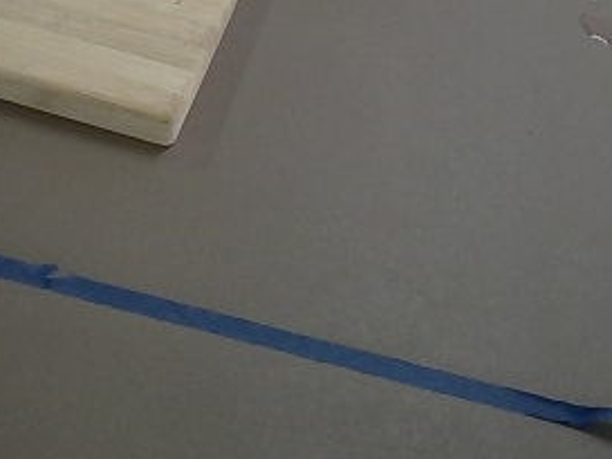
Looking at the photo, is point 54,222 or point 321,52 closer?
point 54,222

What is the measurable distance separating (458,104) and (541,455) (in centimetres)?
19.4

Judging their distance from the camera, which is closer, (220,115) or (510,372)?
(510,372)

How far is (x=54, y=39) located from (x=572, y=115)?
0.850 feet

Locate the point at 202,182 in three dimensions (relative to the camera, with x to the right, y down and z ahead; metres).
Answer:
(-0.044, -0.020, 0.440)

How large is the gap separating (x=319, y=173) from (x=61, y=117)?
0.381 ft

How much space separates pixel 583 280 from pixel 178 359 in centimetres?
18.0

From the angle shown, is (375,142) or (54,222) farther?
(375,142)

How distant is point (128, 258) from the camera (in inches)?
15.88

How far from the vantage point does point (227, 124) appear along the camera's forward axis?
1.538 ft

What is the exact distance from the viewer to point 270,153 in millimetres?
462

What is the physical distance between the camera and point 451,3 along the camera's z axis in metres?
0.578

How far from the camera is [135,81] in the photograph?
44.8cm

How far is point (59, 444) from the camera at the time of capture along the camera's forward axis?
344 millimetres

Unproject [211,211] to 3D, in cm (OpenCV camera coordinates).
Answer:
(-3.9, -0.8, 43.0)

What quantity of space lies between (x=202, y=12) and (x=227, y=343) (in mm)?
183

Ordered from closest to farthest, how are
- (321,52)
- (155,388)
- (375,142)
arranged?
(155,388)
(375,142)
(321,52)

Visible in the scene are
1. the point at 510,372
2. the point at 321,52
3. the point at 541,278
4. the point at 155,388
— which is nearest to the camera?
the point at 155,388

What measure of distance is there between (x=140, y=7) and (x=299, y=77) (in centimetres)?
8.4

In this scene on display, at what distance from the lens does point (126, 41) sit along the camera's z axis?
0.466 meters

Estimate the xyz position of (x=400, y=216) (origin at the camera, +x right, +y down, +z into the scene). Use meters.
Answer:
(0.040, -0.006, 0.451)

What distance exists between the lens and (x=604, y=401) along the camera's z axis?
1.333 ft

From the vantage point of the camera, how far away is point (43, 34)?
1.502ft
